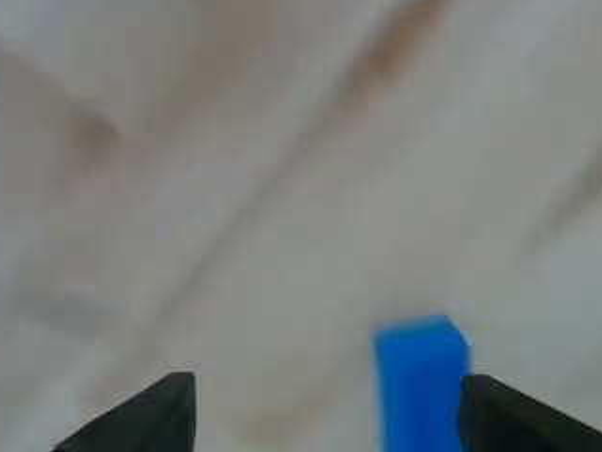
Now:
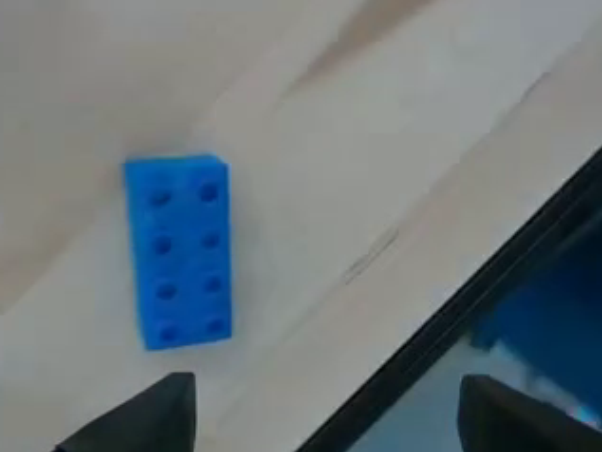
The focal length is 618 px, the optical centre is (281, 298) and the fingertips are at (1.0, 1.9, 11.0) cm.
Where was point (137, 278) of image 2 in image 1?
[385, 426]
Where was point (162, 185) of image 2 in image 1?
[407, 354]
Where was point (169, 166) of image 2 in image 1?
[414, 339]
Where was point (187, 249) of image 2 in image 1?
[425, 406]
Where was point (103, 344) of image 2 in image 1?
out of view
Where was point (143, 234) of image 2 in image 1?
[390, 392]
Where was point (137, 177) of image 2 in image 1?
[387, 346]
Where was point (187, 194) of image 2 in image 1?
[428, 363]
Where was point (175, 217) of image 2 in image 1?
[417, 380]
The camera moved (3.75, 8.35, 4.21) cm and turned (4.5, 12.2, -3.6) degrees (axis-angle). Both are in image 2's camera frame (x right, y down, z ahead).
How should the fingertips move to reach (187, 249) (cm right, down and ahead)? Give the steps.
In image 1: (425, 406)
Lens distortion: small
Without the rotation = (425, 406) rotated by (-4.5, -12.2, 3.6) degrees = (284, 458)
Shift in y = 458 - 249 = 209 px
Pixels from centre = 458 - 298 = 160 px
Depth = (focal length · move down - pixels from centre · move ahead) / shift = (618 · 8.35 - 160 · 4.21) / 209 = (5160.3 - 673.6) / 209 = 4486.7 / 209 = 21.5 cm
Right of the camera = (x - centre x) · depth / focal length = (187 - 281) · 21.5 / 618 = -3.3 cm
Down from the camera = (y - centre y) · depth / focal length = (249 - 298) · 21.5 / 618 = -1.7 cm
From the fingertips = (right, down, depth) - fingertips = (-3.3, -1.7, 21.5) - (1.0, 1.9, 11.0) = (-4.3, -3.6, 10.5) cm
Between the fingers? no
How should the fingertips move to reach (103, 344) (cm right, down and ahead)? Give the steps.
In image 1: out of view, so can't triangulate
Depth by eye ≈ 23.2 cm
Right of the camera = (x - centre x) · depth / focal length = (103 - 281) · 23.2 / 618 = -6.7 cm
Down from the camera = (y - centre y) · depth / focal length = (344 - 298) · 23.2 / 618 = 1.7 cm
From the fingertips = (right, down, depth) - fingertips = (-6.7, 1.7, 23.2) - (1.0, 1.9, 11.0) = (-7.7, -0.2, 12.2) cm
Between the fingers? no
